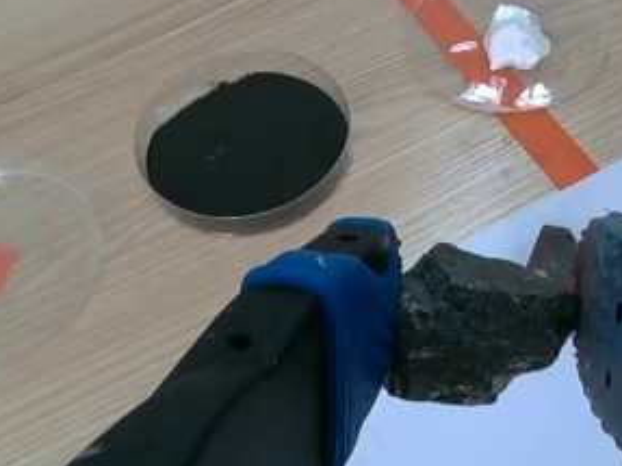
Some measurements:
The distance between the lens and point column 421, row 328 is 0.13 meters.
The 3D distance between point column 553, row 61 and point column 553, row 96 comes to 0.02 meters.
The depth of point column 187, row 141 is 0.37 meters.
Along the camera's viewing axis, point column 553, row 61 is 0.37 meters out.
